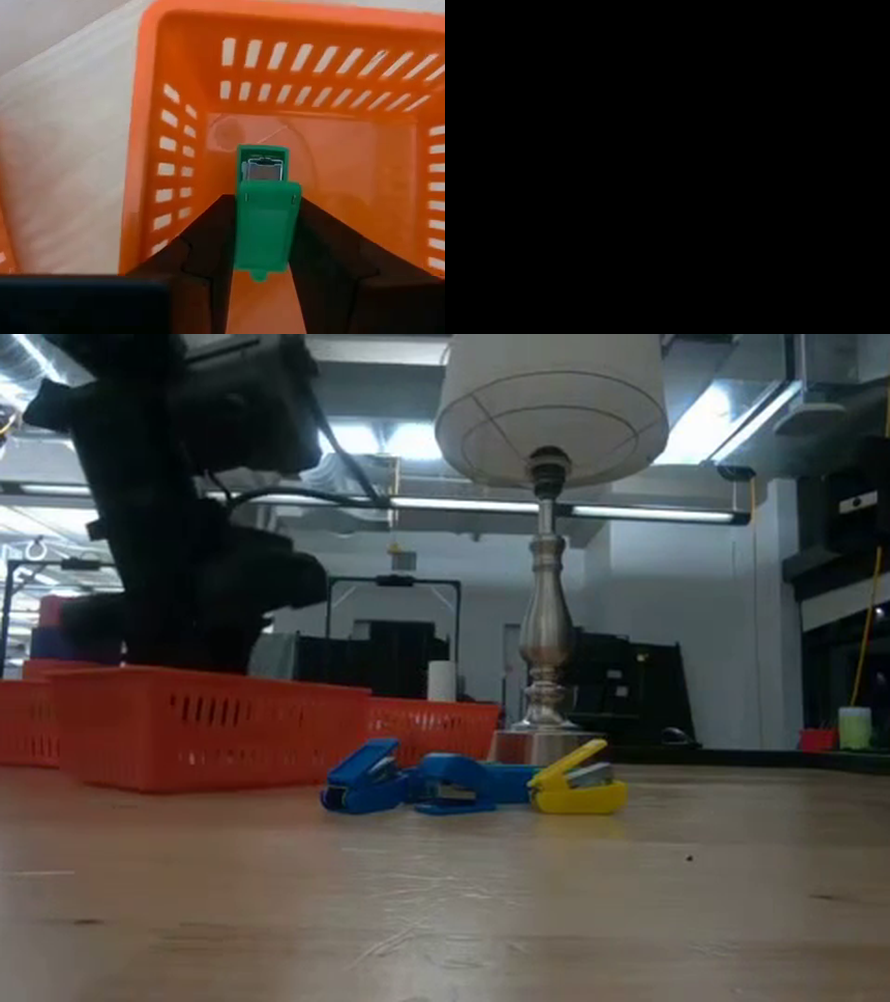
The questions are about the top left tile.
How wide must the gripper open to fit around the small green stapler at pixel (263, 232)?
0.017 m
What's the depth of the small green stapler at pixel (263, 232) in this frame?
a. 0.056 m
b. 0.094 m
b
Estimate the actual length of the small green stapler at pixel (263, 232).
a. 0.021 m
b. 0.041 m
b
